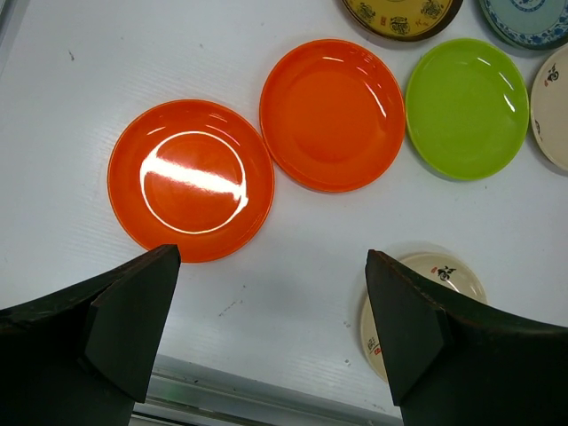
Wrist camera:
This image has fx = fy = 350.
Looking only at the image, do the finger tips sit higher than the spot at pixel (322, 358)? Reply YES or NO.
YES
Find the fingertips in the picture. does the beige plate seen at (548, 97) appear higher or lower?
higher
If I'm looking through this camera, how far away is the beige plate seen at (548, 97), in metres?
0.403
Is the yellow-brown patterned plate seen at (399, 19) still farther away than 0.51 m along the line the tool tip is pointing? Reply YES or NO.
NO
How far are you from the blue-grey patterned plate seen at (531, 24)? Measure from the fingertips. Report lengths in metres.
0.448
